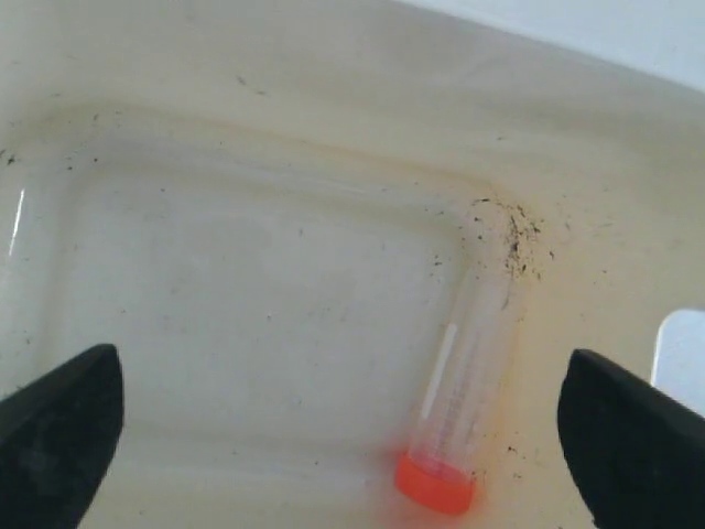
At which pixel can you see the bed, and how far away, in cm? I don't see any bed in this image.
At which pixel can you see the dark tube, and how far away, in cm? I don't see the dark tube anywhere in the frame.
